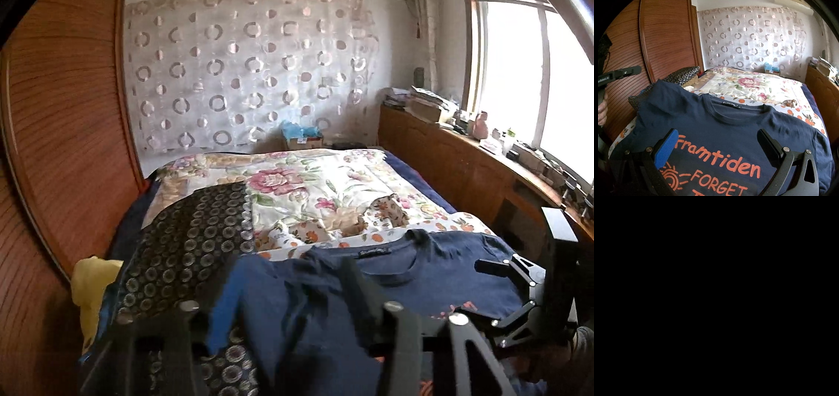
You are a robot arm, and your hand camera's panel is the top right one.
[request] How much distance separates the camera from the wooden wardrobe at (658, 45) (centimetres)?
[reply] 66.8 cm.
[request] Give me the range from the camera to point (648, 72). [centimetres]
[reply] 69.1 cm.
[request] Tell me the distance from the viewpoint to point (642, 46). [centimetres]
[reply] 52.7 cm.
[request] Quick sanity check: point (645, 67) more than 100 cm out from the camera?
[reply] No.
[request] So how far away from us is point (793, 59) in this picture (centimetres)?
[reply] 127.8 cm.
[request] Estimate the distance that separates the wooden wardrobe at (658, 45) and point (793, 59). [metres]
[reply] 2.141 m.
